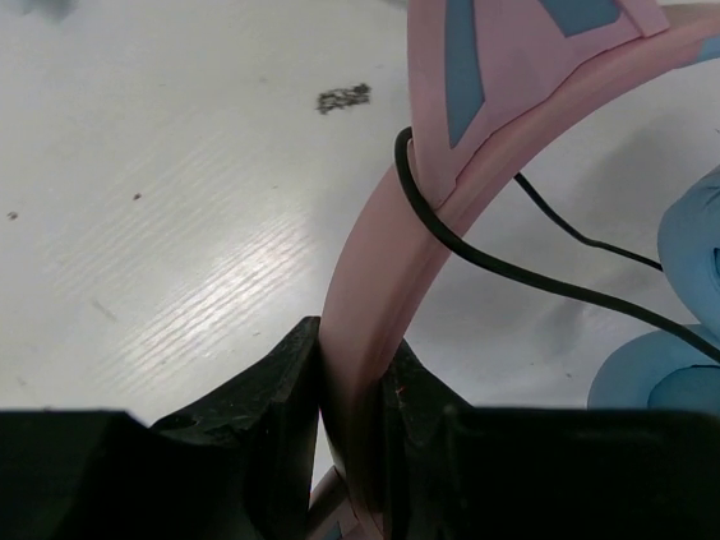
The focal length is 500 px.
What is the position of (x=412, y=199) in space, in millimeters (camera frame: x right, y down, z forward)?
(9, -12, 90)

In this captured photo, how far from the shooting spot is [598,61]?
0.085m

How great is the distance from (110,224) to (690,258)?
26.6 cm

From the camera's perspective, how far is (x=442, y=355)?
0.286 metres

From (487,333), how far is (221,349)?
0.150m

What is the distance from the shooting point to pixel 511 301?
28.2 centimetres

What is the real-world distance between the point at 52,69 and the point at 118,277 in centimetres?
11.1

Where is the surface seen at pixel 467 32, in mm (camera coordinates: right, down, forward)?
(17, -37, 77)

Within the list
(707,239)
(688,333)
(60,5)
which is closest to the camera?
(707,239)

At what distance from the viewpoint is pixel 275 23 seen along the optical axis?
0.848ft

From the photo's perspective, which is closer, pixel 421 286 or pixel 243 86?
pixel 421 286

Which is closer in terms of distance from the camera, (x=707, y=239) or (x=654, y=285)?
(x=707, y=239)

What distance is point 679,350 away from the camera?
0.183 meters

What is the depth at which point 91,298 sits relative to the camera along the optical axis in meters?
0.276

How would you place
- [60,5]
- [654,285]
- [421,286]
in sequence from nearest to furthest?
[421,286]
[60,5]
[654,285]

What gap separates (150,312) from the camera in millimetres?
278

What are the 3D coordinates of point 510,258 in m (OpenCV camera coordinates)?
(0.084, -0.006, 0.279)

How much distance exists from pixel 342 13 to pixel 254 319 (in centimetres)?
16.9

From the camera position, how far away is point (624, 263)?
281 millimetres

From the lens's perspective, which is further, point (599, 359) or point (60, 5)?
point (599, 359)

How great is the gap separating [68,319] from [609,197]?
30.7 centimetres

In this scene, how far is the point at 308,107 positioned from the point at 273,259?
0.083 meters

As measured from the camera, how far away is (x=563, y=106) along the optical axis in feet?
0.278
